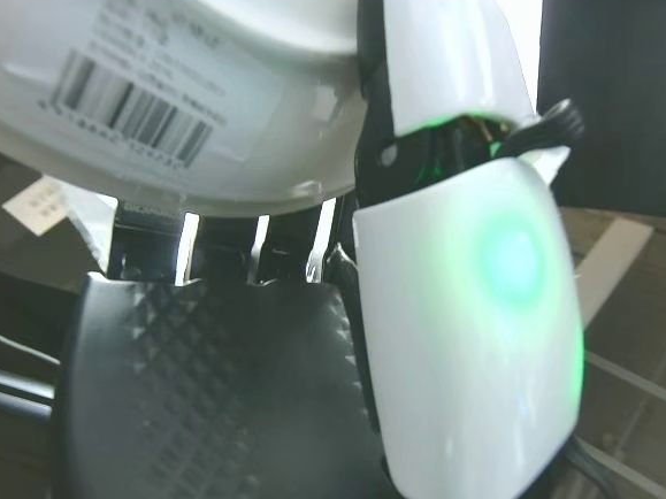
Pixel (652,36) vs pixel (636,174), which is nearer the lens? pixel (652,36)
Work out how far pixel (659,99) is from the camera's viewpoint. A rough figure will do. 0.67 m
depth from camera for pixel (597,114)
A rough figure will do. 0.72 m
